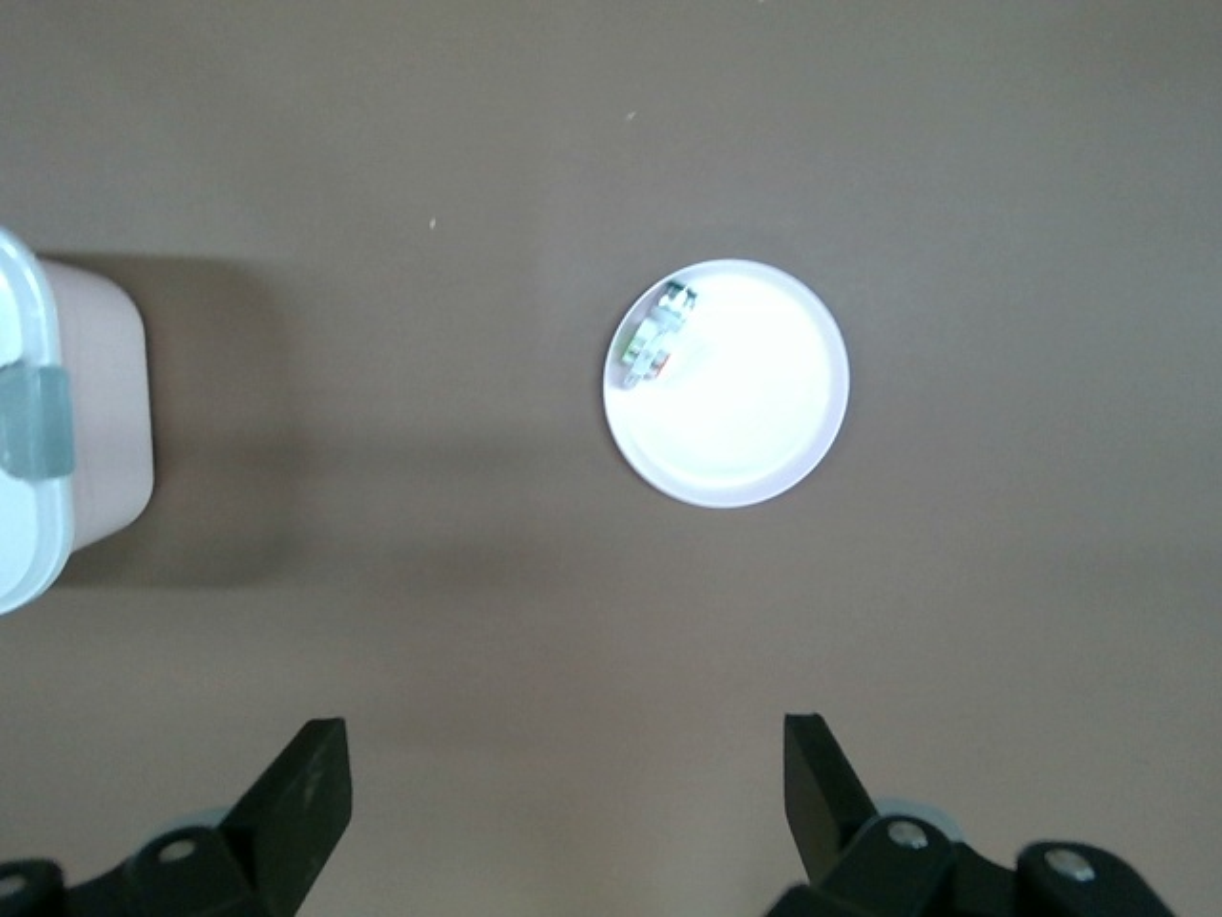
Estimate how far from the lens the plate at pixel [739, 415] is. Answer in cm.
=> ~57.4 centimetres
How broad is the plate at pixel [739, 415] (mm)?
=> ~186 millimetres
